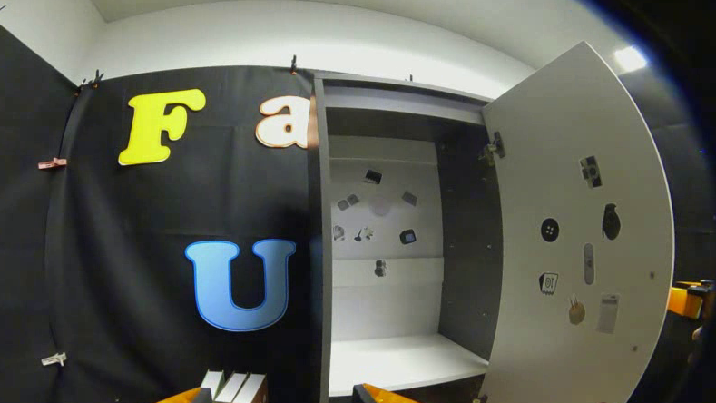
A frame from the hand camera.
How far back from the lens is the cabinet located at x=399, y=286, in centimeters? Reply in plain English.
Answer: From the lens, the cabinet located at x=399, y=286 is about 75.2 cm away.
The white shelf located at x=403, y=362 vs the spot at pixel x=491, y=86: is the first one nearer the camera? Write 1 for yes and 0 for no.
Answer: 1
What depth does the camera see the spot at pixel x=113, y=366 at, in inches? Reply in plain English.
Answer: The spot at pixel x=113, y=366 has a depth from the camera of 19.6 in.
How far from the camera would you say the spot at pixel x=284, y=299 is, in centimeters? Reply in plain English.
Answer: The spot at pixel x=284, y=299 sits 78.1 cm from the camera.
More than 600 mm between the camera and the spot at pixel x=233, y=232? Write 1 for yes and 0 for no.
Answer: 1
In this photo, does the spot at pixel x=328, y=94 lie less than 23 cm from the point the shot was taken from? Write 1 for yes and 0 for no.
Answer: 0
